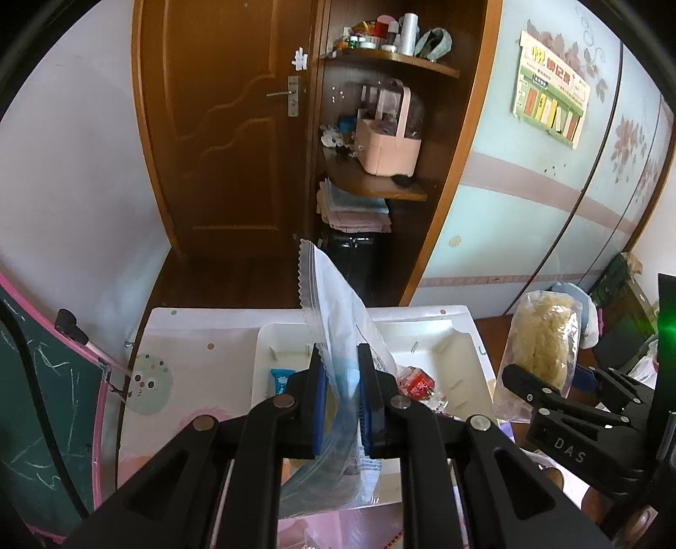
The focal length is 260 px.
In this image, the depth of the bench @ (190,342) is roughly 16 in.
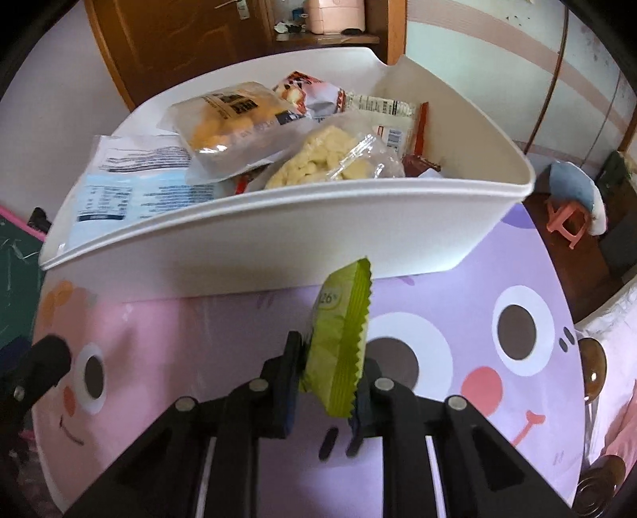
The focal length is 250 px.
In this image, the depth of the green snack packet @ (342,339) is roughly 3 in.
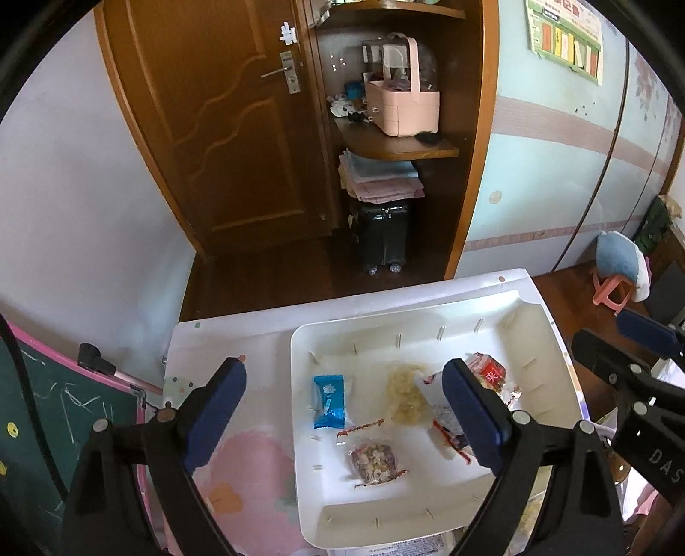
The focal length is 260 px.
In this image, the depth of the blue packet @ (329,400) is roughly 12 in.
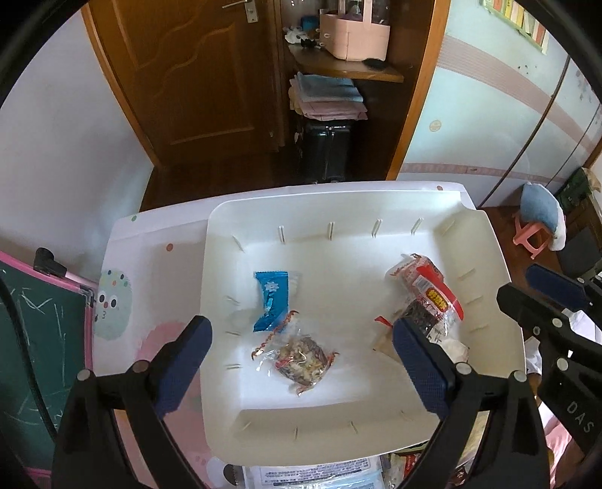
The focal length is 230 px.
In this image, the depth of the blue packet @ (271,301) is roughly 10 in.
